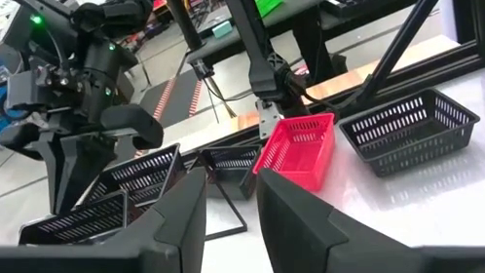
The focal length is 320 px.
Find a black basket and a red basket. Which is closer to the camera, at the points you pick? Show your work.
Black basket: at (418, 128), depth ≈ 56.3 cm
Red basket: at (296, 153), depth ≈ 66.1 cm
Depths: 56.3 < 66.1
Answer: black basket
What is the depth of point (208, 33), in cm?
113.4
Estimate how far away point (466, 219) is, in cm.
40.4
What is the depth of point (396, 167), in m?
0.51
